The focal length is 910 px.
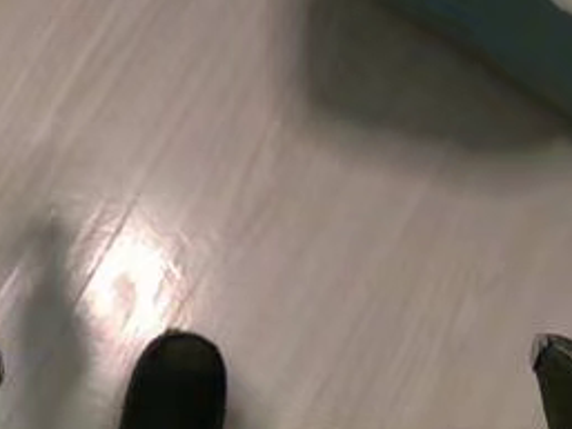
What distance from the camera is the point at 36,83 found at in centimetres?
63.8

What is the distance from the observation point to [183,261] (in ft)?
2.113

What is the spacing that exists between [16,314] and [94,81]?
0.176 m

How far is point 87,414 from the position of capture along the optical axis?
618mm

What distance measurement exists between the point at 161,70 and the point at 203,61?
0.032m

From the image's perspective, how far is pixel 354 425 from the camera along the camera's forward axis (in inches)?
26.22

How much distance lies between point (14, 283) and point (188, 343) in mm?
128

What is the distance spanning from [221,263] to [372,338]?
0.410 ft

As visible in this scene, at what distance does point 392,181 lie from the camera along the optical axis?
68.6 centimetres

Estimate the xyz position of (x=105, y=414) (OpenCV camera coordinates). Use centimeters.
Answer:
(-12.7, 14.0, 62.0)

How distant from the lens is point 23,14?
0.645 meters

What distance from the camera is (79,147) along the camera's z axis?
641 mm

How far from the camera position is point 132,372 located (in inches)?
24.54

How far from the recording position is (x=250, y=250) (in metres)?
0.658

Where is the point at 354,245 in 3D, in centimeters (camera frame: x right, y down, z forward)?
(4.8, 2.3, 67.6)

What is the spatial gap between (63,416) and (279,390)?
15.5cm

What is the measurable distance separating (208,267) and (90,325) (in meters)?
0.093

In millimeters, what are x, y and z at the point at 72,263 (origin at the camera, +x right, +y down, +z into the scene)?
(-152, 35, 627)
